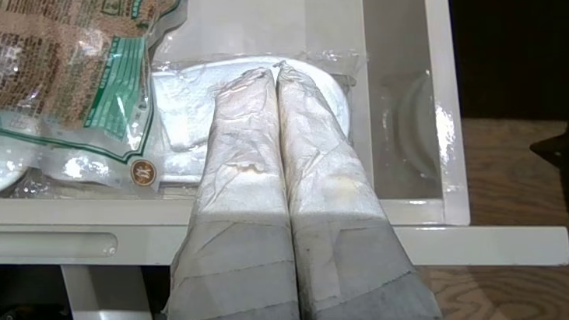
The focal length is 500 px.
> For this image, determine the depth of the spot at pixel (192, 97). Answer in a sentence.
That's 42.4 cm.
> What's the additional depth of the spot at pixel (416, 149) compared with the spot at pixel (544, 247)? Tell me briefly.
11.6 cm more distance.
> The spot at pixel (170, 30) is less than 100 cm from camera, true? True or false?
True
> The spot at pixel (550, 27) vs the spot at pixel (1, 127), which is nearer the lens? Tell me briefly.
The spot at pixel (1, 127), I think.
> Work out how far the spot at pixel (465, 300) is from the camera's viewpoint. Answer in a sentence.
It's 87.1 cm away.
